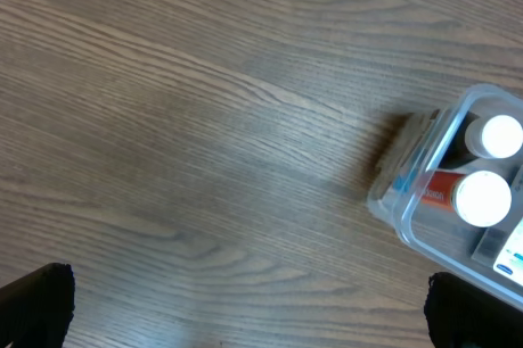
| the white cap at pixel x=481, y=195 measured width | 3.3 centimetres |
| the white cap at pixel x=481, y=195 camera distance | 22.2 centimetres |
